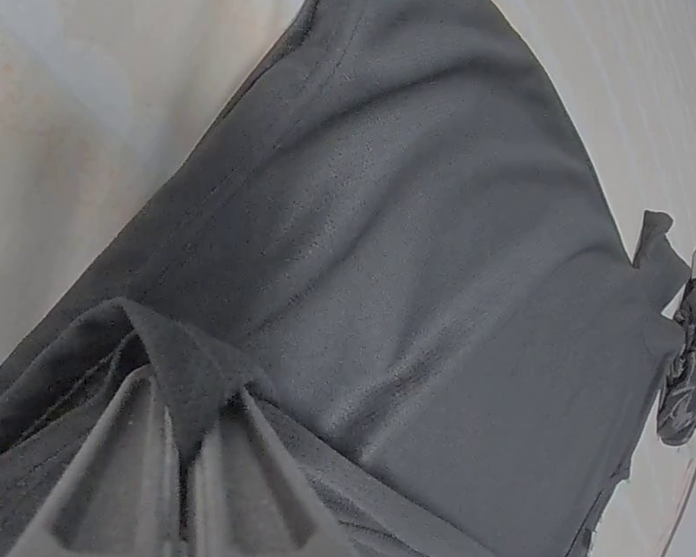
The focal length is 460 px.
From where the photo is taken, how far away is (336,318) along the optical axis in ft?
0.537

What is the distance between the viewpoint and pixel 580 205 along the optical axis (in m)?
0.304

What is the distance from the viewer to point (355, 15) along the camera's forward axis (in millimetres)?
145

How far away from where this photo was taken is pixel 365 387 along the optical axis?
18.0 centimetres

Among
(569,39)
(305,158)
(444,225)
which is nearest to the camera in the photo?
(305,158)

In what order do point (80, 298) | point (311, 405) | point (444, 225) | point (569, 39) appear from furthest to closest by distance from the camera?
point (569, 39) → point (444, 225) → point (311, 405) → point (80, 298)

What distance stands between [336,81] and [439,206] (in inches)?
2.84

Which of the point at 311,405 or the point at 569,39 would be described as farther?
the point at 569,39

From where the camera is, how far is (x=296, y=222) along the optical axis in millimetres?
145

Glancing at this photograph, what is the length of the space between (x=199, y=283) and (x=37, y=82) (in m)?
0.072

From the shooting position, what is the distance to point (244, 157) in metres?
0.129

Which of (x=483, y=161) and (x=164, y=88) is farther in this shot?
(x=483, y=161)

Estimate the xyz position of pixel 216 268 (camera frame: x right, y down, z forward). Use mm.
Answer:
(-37, -2, 131)

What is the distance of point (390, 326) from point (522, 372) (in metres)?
0.136

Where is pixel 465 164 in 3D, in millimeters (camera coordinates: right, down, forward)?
(53, -47, 204)

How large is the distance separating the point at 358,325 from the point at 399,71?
93mm

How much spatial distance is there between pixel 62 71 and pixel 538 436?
13.33 inches

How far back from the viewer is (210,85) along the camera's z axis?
12.4 cm

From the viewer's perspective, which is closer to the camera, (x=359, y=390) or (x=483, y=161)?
(x=359, y=390)

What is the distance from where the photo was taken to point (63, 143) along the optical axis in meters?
0.098

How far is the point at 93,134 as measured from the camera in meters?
0.103

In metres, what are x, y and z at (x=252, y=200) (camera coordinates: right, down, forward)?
(-0.028, -0.023, 0.135)

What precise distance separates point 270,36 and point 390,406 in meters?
0.146
